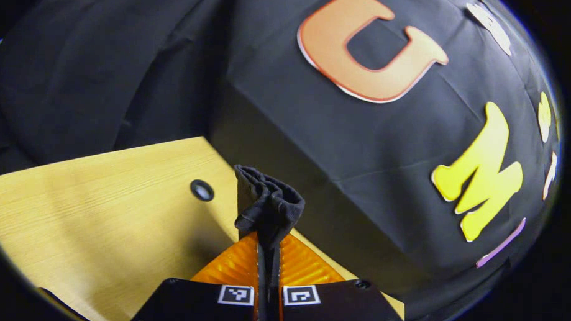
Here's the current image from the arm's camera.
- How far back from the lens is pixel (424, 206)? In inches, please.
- 16.5 inches
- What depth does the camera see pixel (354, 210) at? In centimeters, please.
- 47.0 centimeters
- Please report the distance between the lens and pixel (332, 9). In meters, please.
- 0.332 meters
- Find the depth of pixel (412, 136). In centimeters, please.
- 39.1 centimeters
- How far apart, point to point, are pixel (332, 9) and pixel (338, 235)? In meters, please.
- 0.670 meters
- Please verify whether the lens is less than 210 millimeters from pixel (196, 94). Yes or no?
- no
